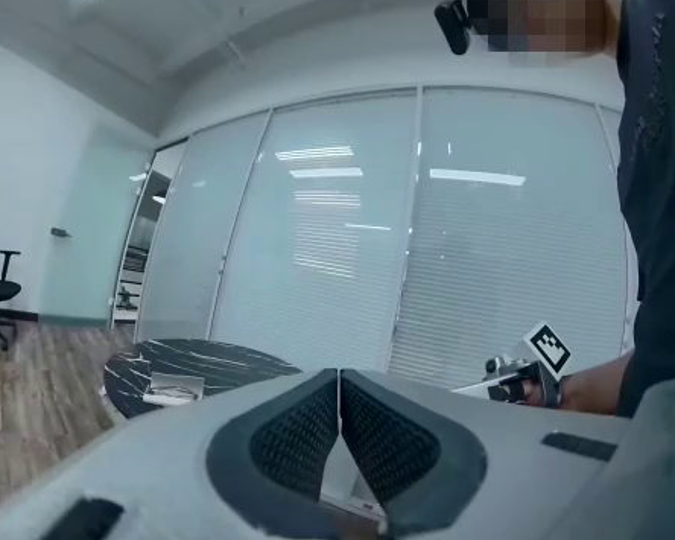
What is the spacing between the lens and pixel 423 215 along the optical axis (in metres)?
1.03

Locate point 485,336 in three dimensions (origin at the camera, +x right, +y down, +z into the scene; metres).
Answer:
(0.623, 0.288, 0.858)

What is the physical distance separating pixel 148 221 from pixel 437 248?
3.46 meters

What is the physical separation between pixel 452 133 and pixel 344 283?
3.227ft

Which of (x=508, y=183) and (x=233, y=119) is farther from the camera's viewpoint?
(x=233, y=119)

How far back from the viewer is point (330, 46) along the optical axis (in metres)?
1.48

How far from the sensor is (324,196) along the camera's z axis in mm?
1231

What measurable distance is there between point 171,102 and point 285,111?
2.43m

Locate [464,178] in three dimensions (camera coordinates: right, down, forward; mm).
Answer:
(616, -437, 981)

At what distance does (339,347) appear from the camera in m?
1.07

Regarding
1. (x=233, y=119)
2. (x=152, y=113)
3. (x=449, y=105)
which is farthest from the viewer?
(x=152, y=113)

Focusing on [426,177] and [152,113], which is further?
[152,113]

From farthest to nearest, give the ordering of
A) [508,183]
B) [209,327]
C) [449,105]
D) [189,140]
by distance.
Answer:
1. [189,140]
2. [209,327]
3. [449,105]
4. [508,183]

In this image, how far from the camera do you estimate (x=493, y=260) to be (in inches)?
35.05

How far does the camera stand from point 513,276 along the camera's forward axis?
0.85 metres

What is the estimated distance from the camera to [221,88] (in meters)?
1.94

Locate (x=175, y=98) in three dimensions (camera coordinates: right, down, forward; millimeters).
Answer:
(-2324, -2432, 2368)

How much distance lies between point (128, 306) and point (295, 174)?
9.890 ft

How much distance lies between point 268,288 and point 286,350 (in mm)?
358

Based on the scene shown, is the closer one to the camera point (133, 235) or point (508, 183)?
point (508, 183)

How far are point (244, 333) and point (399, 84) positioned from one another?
1808 millimetres

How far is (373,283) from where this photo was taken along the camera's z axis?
1.06 meters

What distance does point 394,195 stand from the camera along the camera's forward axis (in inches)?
42.95
